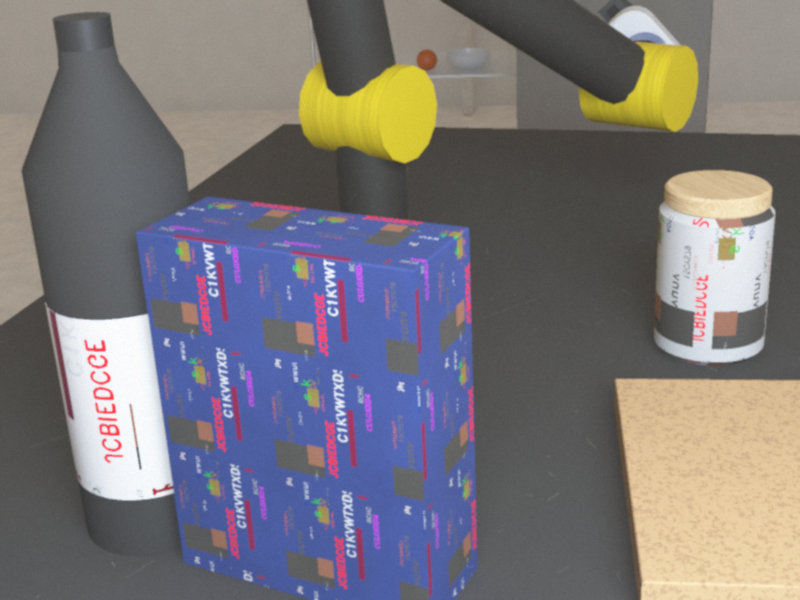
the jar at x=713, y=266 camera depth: 83.8 cm
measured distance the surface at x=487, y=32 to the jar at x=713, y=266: 354.5 cm
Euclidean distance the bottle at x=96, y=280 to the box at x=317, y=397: 14.0 cm
